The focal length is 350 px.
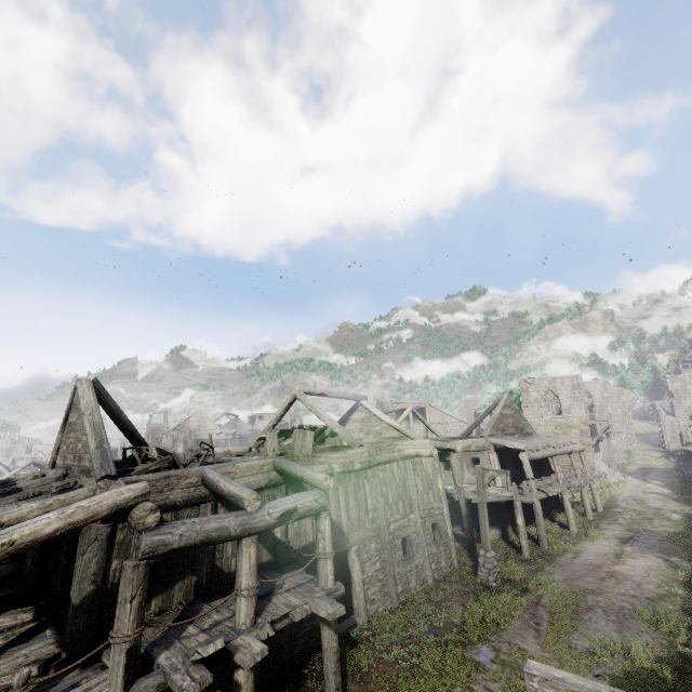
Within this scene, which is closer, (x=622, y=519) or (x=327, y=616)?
(x=327, y=616)

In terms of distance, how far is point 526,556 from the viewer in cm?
1773

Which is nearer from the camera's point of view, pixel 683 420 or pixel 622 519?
pixel 622 519

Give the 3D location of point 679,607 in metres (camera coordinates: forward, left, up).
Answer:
(12.91, -12.44, -9.74)

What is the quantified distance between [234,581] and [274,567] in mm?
1278

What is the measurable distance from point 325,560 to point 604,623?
10252mm

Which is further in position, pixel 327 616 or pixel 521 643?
pixel 521 643

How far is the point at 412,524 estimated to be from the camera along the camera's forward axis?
14969mm

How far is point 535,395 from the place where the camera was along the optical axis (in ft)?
129

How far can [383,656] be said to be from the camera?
1017cm

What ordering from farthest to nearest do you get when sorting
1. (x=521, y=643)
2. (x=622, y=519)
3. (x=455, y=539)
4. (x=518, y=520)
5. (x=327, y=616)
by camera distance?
(x=622, y=519) → (x=455, y=539) → (x=518, y=520) → (x=521, y=643) → (x=327, y=616)

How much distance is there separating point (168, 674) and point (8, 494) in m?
7.79

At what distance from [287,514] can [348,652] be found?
5.03 m

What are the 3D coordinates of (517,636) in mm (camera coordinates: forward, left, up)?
(10898, -5398, -9144)

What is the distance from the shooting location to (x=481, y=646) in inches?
412

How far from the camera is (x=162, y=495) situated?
28.3ft

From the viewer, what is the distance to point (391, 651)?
34.5 feet

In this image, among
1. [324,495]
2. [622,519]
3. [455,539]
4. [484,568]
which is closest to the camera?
[324,495]

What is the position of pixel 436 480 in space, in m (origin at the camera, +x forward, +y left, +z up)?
(17.22, -4.49, -6.70)

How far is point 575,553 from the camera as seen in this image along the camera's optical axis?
17.9 m

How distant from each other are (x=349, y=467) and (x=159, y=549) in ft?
25.6

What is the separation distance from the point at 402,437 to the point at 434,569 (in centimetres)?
608

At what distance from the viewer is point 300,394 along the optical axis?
18078mm
